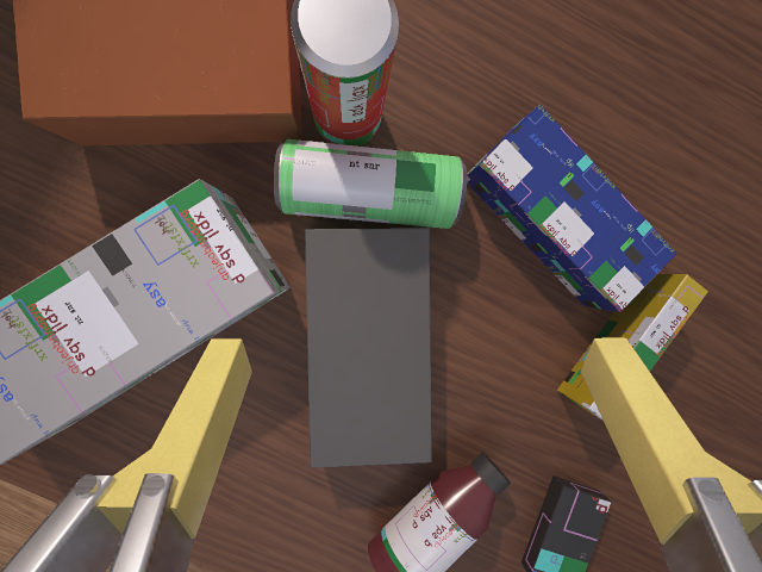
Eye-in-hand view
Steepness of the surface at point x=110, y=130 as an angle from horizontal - 90°
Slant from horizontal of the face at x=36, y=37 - 0°
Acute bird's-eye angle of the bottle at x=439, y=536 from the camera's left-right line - 44°
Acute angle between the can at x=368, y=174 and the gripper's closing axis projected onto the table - 5°
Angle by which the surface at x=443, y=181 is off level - 5°
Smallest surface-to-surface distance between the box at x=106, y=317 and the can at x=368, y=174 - 3 cm
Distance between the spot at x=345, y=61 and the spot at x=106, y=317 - 21 cm
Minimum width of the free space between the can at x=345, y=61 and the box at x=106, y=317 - 9 cm
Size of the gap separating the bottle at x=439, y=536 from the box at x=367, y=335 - 2 cm
